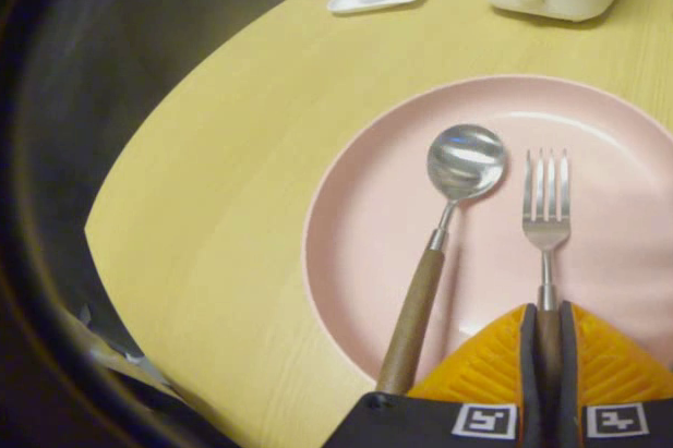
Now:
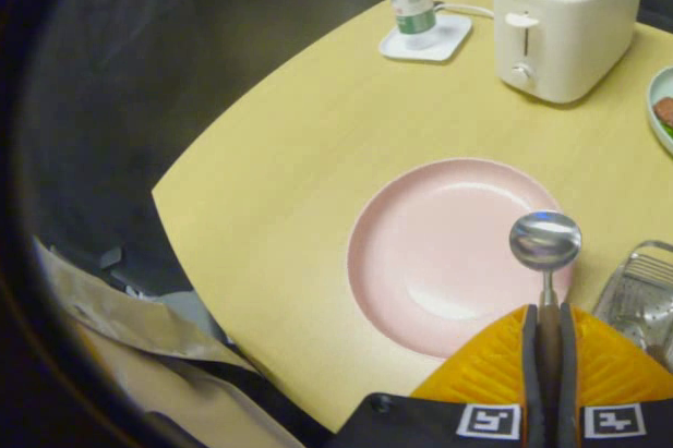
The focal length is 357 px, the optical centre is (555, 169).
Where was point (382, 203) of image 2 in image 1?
[359, 157]
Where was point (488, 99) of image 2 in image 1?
[480, 30]
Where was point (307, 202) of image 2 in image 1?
[249, 189]
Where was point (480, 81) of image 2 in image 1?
[464, 15]
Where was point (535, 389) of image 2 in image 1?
on the gripper
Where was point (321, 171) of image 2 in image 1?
[266, 145]
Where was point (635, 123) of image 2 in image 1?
out of view
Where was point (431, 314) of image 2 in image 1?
hidden
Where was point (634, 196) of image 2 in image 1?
out of view
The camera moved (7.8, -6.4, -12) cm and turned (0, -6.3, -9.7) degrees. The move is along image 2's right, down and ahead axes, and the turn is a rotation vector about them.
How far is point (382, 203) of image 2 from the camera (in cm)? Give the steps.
Same point in image 1: (359, 157)
Lens distortion: too large to triangulate
Estimated depth ≈ 31.8 cm
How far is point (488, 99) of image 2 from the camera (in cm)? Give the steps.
Same point in image 1: (480, 30)
Lens distortion: too large to triangulate
Estimated depth ≈ 45.0 cm
